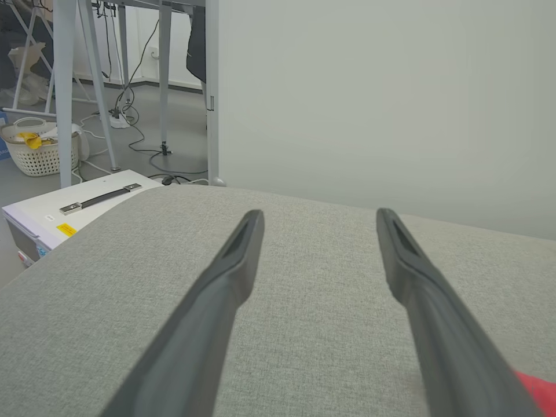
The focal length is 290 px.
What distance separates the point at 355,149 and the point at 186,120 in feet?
5.26

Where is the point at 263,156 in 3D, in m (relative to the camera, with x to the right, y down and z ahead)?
(-0.033, -0.125, 0.678)

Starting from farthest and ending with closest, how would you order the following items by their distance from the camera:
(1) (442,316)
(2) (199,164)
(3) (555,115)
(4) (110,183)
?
(2) (199,164)
(4) (110,183)
(3) (555,115)
(1) (442,316)

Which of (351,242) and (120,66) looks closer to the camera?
(351,242)

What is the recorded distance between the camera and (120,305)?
0.847 feet

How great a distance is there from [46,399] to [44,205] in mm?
641

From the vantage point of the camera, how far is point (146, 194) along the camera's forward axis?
0.46m

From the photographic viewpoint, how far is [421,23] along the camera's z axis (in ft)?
1.53

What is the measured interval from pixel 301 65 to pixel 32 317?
54.5 cm

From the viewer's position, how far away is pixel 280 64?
22.25 inches

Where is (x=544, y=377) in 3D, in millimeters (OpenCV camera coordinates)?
(221, 143, 209)

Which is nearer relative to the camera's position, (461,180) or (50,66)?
(461,180)

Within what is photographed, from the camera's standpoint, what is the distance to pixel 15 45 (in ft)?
5.48

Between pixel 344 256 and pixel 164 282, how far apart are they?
19.1 cm

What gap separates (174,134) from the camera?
1.68 meters

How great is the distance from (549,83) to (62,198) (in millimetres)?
1077

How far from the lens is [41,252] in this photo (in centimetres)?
61.4

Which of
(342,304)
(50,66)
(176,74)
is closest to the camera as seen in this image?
(342,304)

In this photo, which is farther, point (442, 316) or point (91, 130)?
point (91, 130)

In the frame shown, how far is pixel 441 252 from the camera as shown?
350 millimetres

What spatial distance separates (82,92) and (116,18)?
60.2cm

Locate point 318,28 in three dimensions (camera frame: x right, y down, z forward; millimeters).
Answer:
(75, -340, 515)

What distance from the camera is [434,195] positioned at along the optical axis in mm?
616
